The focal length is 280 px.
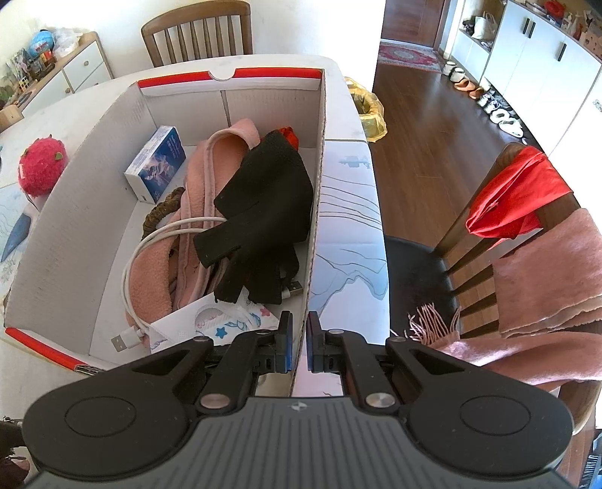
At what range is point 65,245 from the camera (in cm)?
17.5

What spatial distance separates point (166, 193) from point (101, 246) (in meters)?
0.095

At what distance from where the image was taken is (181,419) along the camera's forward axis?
0.044 meters

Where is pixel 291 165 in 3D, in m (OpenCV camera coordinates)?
(-0.005, -0.061, 0.195)

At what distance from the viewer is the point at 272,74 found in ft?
0.740

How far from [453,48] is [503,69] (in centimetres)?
80.0

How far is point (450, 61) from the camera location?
182.3 cm

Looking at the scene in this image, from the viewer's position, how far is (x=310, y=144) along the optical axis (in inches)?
11.47

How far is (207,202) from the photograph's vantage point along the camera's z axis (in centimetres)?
21.8

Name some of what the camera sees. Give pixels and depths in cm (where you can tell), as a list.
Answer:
- cardboard box [314,211]
- table [350,233]: 25.6 cm

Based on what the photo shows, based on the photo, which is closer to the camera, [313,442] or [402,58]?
[313,442]

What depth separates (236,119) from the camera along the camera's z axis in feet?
0.904

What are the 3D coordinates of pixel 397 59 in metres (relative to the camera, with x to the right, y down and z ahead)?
(0.839, -1.617, 1.876)

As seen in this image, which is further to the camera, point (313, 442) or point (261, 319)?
point (261, 319)

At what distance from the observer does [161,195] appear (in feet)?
0.921

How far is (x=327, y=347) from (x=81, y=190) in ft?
0.778

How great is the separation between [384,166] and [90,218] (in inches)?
50.26

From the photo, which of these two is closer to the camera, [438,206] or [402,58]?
[438,206]
